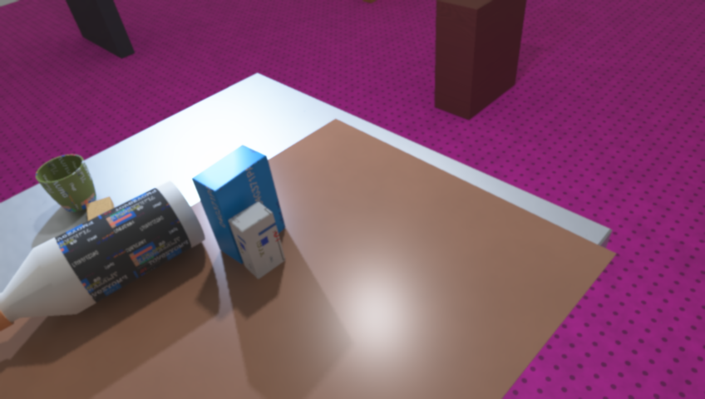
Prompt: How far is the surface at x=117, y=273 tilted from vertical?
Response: 3°

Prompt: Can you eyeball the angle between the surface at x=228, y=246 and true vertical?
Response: 0°

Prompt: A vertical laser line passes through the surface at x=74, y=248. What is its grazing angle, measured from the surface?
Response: 69°

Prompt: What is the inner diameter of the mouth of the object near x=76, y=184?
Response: 4.7 cm

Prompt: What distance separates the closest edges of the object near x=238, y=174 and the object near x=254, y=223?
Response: 0.5 cm

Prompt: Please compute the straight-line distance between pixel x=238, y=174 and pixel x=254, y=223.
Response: 4.5 cm

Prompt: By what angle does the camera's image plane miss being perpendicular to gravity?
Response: 49°

